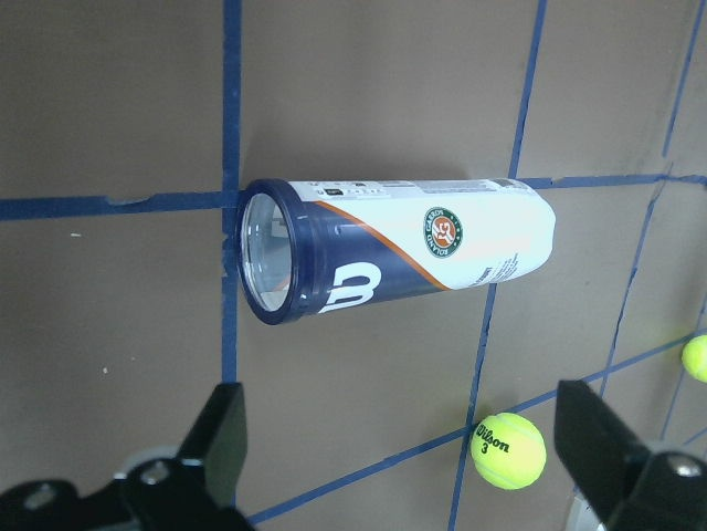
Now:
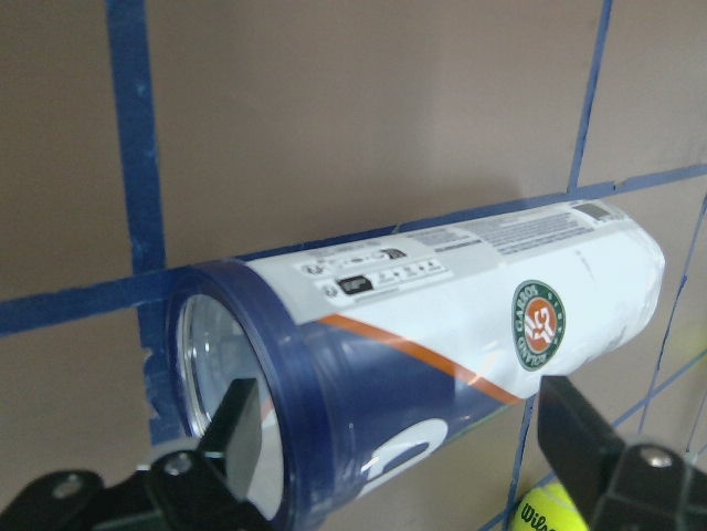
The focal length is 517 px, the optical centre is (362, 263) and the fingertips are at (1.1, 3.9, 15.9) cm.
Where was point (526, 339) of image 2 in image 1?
[432, 236]
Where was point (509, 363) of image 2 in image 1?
[420, 247]
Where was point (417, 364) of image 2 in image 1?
[362, 231]
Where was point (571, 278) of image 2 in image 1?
[472, 214]
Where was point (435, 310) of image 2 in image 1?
[378, 212]
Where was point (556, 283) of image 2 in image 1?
[457, 212]
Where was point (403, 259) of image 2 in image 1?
[363, 186]
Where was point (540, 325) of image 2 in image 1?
[443, 232]
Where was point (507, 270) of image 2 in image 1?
[424, 199]
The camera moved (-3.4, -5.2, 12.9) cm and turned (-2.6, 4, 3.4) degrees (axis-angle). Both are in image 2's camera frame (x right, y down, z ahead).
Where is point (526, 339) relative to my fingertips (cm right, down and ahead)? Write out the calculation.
In image 1: (432, 236)
Lens distortion: small
With the camera's turn undone = (432, 236) rotated by (2.6, -4, -3.4) degrees = (393, 210)
Disparity in x = 393 − 526 = -133 px
Pixels from centre = 393 − 362 = 31 px
Depth = (focal length × move right − pixels from centre × move ahead) ÷ disparity = (517 × (-3.4) − 31 × 12.9) ÷ (-133) = (-1757.8 − 399.9) ÷ (-133) = -2157.7 ÷ (-133) = 16.2 cm
Right of the camera = (x − centre x) × depth ÷ focal length = (526 − 362) × 16.2 ÷ 517 = 5.1 cm
Down from the camera = (y − centre y) × depth ÷ focal length = (339 − 263) × 16.2 ÷ 517 = 2.4 cm
Offset = (right, down, depth) − fingertips = (5.1, 2.4, 16.2) − (1.1, 3.9, 15.9) = (4.0, -1.5, 0.3) cm
Is that point where the fingertips would close? maybe
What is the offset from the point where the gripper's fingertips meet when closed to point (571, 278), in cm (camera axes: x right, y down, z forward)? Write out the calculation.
In image 1: (472, 214)
Lens distortion: small
With the camera's turn undone = (472, 214) rotated by (2.6, -4, -3.4) degrees = (432, 186)
Disparity in x = 432 − 571 = -139 px
Pixels from centre = 432 − 362 = 70 px
Depth = (focal length × move right − pixels from centre × move ahead) ÷ disparity = (517 × (-3.4) − 70 × 12.9) ÷ (-139) = (-1757.8 − 903) ÷ (-139) = -2660.8 ÷ (-139) = 19.1 cm
Right of the camera = (x − centre x) × depth ÷ focal length = (571 − 362) × 19.1 ÷ 517 = 7.7 cm
Down from the camera = (y − centre y) × depth ÷ focal length = (278 − 263) × 19.1 ÷ 517 = 0.6 cm
Offset = (right, down, depth) − fingertips = (7.7, 0.6, 19.1) − (1.1, 3.9, 15.9) = (6.6, -3.3, 3.2) cm
Is that point where the fingertips would close? no
